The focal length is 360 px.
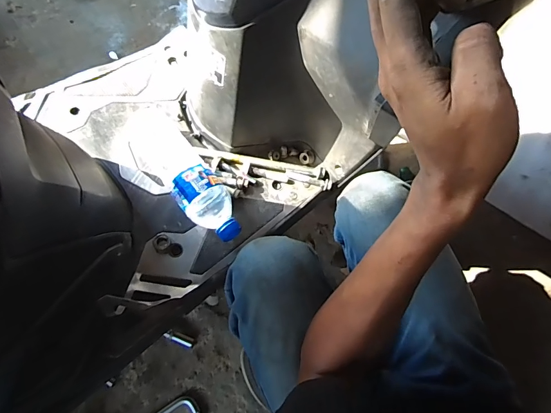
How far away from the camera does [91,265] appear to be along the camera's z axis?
0.428m

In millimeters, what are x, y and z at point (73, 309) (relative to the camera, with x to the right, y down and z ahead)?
(-227, 116, 405)

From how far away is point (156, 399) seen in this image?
0.760 m

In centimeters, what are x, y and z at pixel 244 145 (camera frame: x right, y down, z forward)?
(-4.9, -9.6, 55.9)

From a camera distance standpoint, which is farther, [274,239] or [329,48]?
[274,239]

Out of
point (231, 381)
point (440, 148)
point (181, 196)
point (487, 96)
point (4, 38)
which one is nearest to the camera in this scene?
point (487, 96)

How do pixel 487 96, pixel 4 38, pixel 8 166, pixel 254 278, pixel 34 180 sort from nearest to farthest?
pixel 487 96, pixel 8 166, pixel 34 180, pixel 254 278, pixel 4 38

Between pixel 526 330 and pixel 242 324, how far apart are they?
674 mm

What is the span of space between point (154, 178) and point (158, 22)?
2.667ft

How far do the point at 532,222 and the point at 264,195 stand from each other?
0.725 metres

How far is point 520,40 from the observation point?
3.911 ft

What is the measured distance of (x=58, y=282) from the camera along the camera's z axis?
37.6 centimetres

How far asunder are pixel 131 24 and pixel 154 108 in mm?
695

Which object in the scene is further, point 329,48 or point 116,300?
point 116,300

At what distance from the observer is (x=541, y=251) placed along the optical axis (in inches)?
33.66

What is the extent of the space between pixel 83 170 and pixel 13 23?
1.001 m

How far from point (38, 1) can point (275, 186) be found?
43.76 inches

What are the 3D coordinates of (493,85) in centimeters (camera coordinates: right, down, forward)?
(11.2, -6.2, 18.5)

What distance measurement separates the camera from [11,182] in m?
0.290

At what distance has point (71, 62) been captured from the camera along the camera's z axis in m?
1.055

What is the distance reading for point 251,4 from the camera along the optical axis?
35.4 cm

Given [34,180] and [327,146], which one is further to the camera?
[327,146]

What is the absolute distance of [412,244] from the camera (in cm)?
27.0
